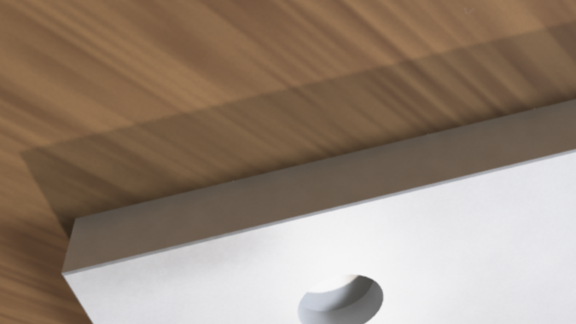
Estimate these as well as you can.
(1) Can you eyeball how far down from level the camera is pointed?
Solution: 54 deg
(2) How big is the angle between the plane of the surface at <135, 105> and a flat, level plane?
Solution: 0 deg
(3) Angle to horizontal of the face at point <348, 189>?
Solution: 90 deg
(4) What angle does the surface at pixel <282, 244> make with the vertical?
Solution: 90 deg
